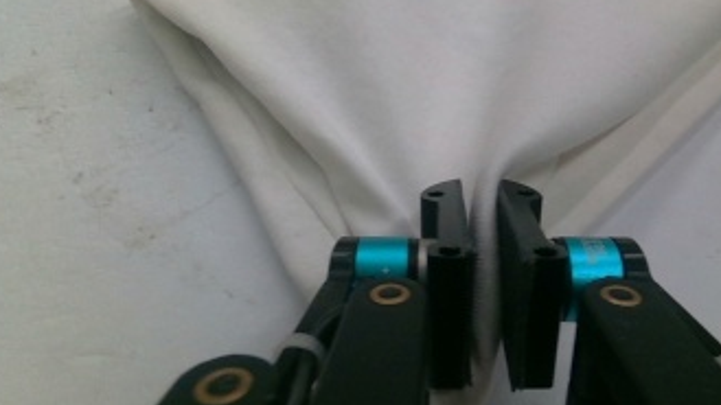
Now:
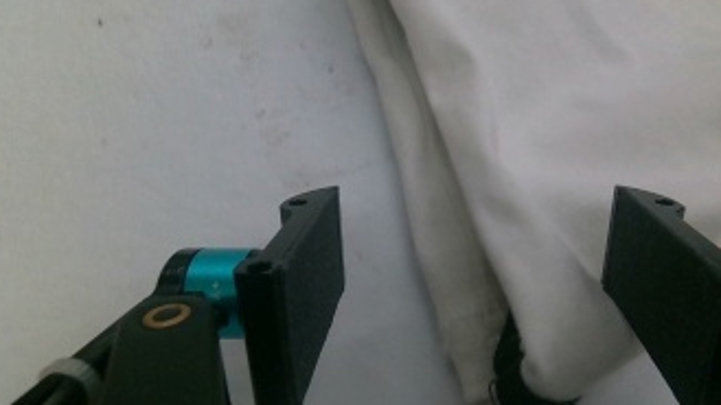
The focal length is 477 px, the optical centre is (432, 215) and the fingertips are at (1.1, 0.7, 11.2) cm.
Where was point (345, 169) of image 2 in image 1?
[191, 209]
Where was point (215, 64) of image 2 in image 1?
[8, 137]
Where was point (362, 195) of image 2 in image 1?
[217, 230]
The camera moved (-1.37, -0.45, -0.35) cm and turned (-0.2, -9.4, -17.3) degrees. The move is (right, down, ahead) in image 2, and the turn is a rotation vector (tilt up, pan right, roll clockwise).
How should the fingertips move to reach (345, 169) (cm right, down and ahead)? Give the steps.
In image 1: (191, 209)
Lens distortion: small
Without the rotation = (191, 209) rotated by (0.2, 9.4, 17.3) degrees = (293, 152)
Parallax in x = 293 - 345 = -52 px
Pixels from centre = 293 - 432 = -139 px
Depth = (focal length * move right - pixels from centre * move ahead) / parallax = (477 * (-1.37) - (-139) * (-0.35)) / (-52) = (-653.49 - 48.65) / (-52) = -702.14 / (-52) = 13.5 cm
Right of the camera = (x - centre x) * depth / focal length = (345 - 432) * 13.5 / 477 = -2.5 cm
Down from the camera = (y - centre y) * depth / focal length = (169 - 215) * 13.5 / 477 = -1.3 cm
From the fingertips = (right, down, depth) - fingertips = (-2.5, -1.3, 13.5) - (1.1, 0.7, 11.2) = (-3.6, -2.0, 2.3) cm
Between the fingers? no
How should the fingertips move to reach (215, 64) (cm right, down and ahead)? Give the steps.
In image 1: (8, 137)
Lens distortion: small
Without the rotation = (8, 137) rotated by (0.2, 9.4, 17.3) degrees = (166, 46)
Parallax in x = 166 - 215 = -49 px
Pixels from centre = 166 - 432 = -266 px
Depth = (focal length * move right - pixels from centre * move ahead) / parallax = (477 * (-1.37) - (-266) * (-0.35)) / (-49) = (-653.49 - 93.1) / (-49) = -746.59 / (-49) = 15.2 cm
Right of the camera = (x - centre x) * depth / focal length = (215 - 432) * 15.2 / 477 = -6.9 cm
Down from the camera = (y - centre y) * depth / focal length = (64 - 215) * 15.2 / 477 = -4.8 cm
From the fingertips = (right, down, depth) - fingertips = (-6.9, -4.8, 15.2) - (1.1, 0.7, 11.2) = (-8.0, -5.5, 4.0) cm
Between the fingers? no
